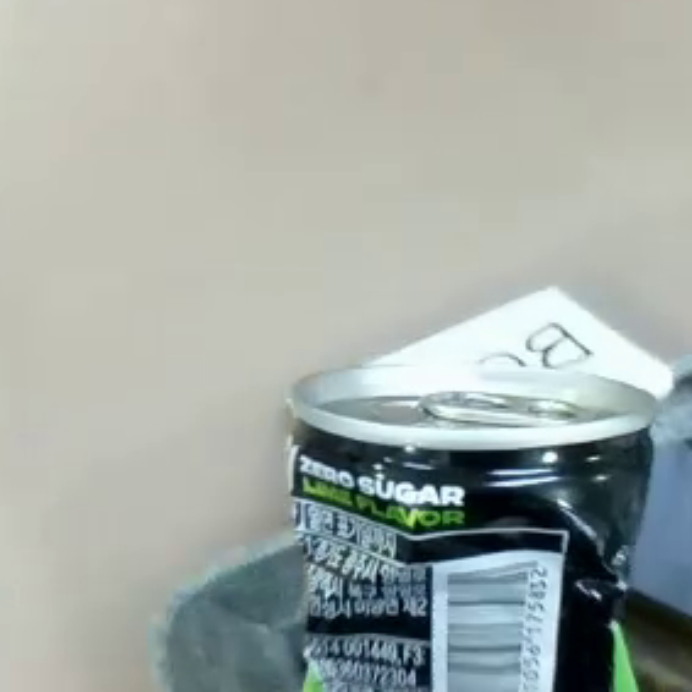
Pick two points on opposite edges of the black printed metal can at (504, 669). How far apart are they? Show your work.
Actual size ≈ 4.3 cm
Edge pixels: (308, 662), (611, 674)
Size in the image = sqrt((611 - 308)^2 + (674 - 662)^2) = 303 px
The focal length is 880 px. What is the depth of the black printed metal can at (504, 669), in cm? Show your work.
Depth = focal length * actual size / size in the image = 880 * 4.3 / 303 = 12.5 cm
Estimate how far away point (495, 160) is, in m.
0.368
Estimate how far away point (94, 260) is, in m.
0.343
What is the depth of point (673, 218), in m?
0.373
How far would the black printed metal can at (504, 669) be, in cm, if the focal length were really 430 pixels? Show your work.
Depth = focal length * actual size / size in the image = 430 * 4.3 / 303 = 6.1 cm
